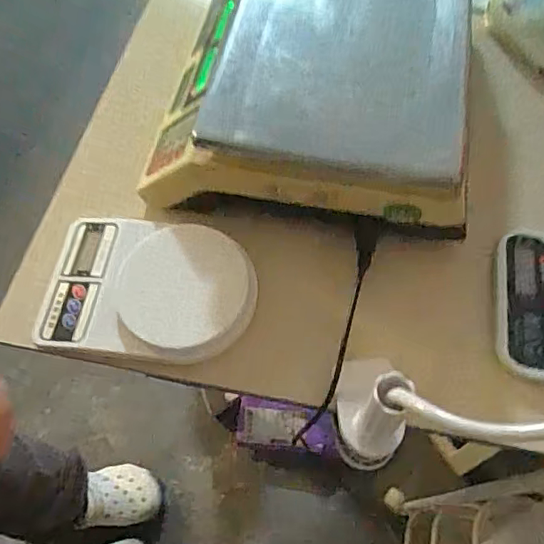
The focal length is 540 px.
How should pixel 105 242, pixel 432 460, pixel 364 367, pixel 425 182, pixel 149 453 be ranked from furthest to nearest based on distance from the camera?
pixel 149 453, pixel 432 460, pixel 105 242, pixel 364 367, pixel 425 182

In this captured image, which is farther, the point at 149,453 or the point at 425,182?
the point at 149,453

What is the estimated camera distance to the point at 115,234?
0.522m

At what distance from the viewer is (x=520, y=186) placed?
23.72 inches

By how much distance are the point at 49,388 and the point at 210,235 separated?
0.871m

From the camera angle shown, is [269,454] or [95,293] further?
[269,454]

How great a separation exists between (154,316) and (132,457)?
2.707 ft

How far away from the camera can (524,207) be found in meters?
0.594

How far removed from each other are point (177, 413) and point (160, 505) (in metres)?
0.177

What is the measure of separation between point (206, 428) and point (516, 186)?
2.761 ft

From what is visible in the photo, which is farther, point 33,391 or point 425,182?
point 33,391

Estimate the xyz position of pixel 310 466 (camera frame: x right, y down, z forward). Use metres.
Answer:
(0.081, 0.404, 1.155)

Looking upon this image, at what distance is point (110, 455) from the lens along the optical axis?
1195 mm

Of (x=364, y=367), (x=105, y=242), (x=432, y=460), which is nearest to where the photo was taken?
(x=364, y=367)

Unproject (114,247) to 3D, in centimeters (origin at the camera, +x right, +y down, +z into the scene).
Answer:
(-15.1, -2.5, 51.7)

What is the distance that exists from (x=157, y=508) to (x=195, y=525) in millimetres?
90

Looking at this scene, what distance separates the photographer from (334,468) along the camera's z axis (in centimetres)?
114.2

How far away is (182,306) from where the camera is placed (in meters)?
0.474

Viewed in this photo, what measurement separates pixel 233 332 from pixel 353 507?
0.815 meters

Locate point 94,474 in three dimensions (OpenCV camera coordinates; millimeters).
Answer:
(-362, 410, 1140)

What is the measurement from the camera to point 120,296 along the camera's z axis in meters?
0.488

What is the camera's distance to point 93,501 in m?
1.110

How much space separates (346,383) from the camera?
476 millimetres
